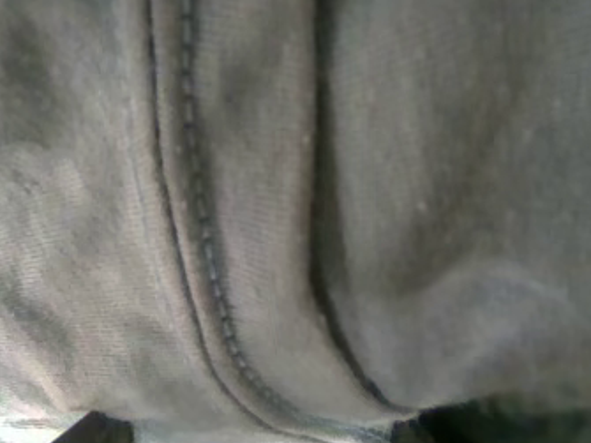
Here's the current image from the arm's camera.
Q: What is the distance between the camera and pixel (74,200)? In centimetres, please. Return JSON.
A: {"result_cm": 7.8}
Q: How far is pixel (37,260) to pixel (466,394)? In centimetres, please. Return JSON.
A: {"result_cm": 6.7}
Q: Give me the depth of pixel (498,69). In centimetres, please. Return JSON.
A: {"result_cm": 6.8}
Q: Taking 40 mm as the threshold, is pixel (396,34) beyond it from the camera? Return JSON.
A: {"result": true}
